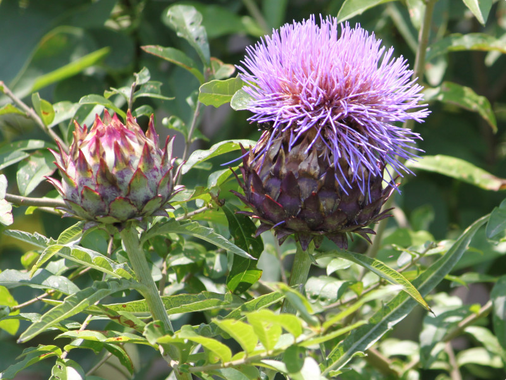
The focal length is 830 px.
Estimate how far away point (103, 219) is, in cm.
28.1
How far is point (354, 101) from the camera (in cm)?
30.2
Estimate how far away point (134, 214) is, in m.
0.28
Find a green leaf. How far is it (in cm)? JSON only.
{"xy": [400, 303], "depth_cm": 30.1}
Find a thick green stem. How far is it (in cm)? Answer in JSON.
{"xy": [298, 273], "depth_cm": 30.8}
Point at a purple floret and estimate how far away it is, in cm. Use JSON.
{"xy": [335, 95], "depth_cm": 30.3}
